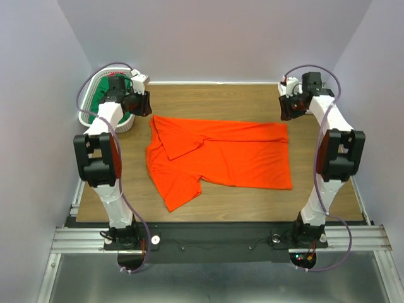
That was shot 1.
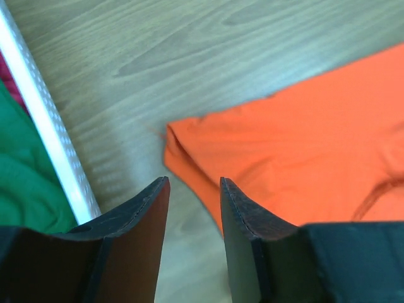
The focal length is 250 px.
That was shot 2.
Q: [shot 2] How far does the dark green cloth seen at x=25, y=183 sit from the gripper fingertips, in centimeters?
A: 13
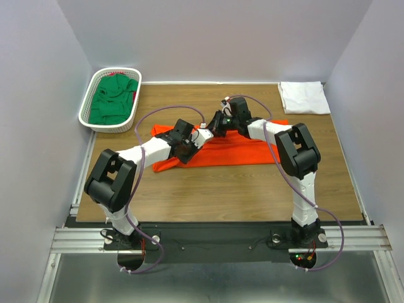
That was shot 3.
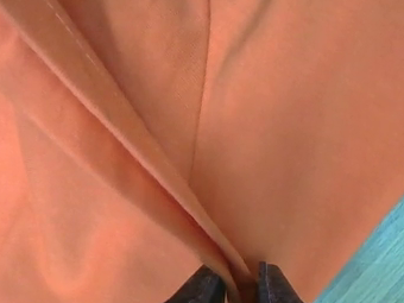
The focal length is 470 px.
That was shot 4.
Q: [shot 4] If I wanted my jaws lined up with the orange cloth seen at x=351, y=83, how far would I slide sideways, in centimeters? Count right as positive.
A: +3
